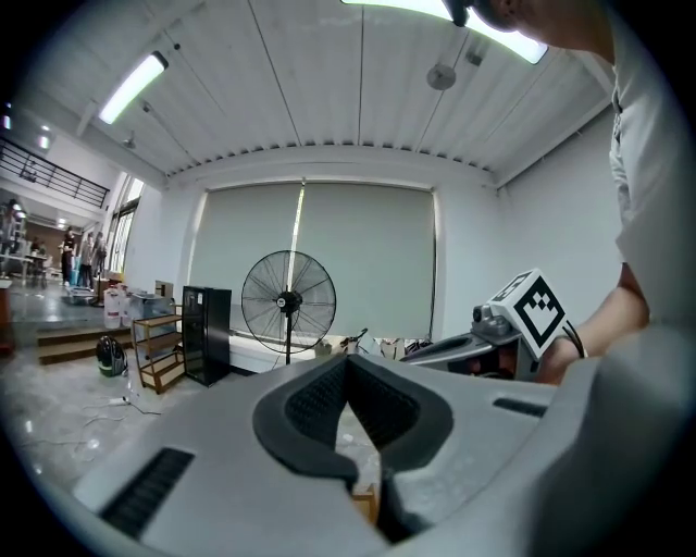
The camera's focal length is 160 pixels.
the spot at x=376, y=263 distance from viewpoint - 1.95 meters.
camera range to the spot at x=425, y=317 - 1.88 meters.
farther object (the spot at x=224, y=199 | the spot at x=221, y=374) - The spot at x=224, y=199.
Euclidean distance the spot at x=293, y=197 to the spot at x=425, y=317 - 2.35 meters.
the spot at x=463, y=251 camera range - 1.71 meters.
